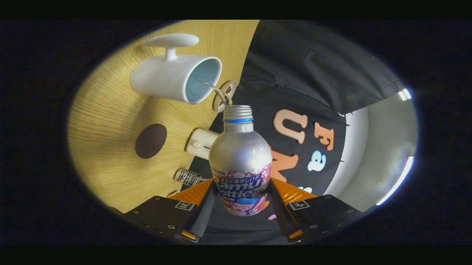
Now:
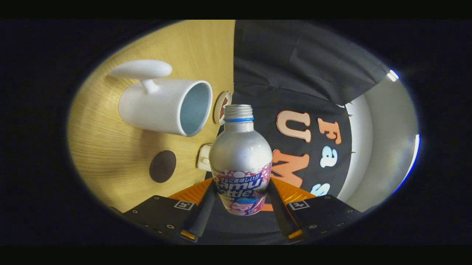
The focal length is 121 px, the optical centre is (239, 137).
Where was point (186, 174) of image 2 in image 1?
[172, 155]
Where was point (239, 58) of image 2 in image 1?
[252, 53]
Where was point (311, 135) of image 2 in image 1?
[305, 137]
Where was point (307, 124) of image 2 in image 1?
[303, 126]
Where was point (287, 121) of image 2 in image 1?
[285, 120]
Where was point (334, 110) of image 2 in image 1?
[333, 117]
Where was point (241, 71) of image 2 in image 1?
[251, 66]
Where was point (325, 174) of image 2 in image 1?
[310, 177]
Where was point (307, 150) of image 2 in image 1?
[297, 151]
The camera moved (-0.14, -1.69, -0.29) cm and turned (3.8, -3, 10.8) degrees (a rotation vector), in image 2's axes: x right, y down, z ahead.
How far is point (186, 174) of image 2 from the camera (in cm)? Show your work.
Match in image 1: (172, 155)
Lens distortion: too large to triangulate
Depth ≈ 35.4 cm
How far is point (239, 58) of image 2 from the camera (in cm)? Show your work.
Match in image 1: (252, 53)
Lens distortion: too large to triangulate
Depth ≈ 71.8 cm
